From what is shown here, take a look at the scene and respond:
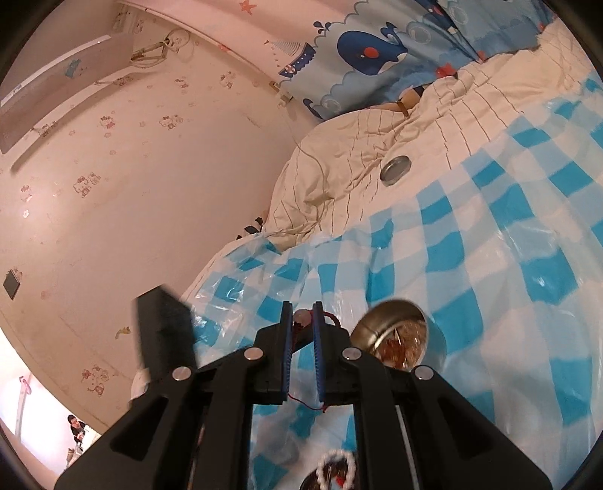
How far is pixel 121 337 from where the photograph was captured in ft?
1.894

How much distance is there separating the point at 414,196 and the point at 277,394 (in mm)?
436

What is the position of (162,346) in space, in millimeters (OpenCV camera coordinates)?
(-102, 68, 136)

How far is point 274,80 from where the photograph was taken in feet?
2.674

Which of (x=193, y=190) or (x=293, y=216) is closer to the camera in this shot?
(x=293, y=216)

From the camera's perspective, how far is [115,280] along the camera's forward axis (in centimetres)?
61.3

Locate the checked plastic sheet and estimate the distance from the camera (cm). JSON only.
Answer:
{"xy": [470, 245], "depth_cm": 22.5}

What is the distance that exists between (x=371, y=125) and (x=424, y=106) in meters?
0.250

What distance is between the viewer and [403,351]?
0.698 ft

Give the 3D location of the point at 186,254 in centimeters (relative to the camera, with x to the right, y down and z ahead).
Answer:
(-44.3, 0.6, 80.7)

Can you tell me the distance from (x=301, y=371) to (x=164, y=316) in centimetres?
21.5

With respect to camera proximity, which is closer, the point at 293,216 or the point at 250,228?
the point at 293,216

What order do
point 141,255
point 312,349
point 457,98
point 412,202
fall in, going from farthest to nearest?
point 141,255 > point 457,98 > point 412,202 > point 312,349

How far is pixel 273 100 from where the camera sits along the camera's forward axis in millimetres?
1007

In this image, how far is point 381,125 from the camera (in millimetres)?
753

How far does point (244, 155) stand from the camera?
41.46 inches

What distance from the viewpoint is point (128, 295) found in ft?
2.082

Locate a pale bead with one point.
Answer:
(301, 316)

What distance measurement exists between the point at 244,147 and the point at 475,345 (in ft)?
3.918

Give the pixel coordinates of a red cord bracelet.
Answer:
[332,319]
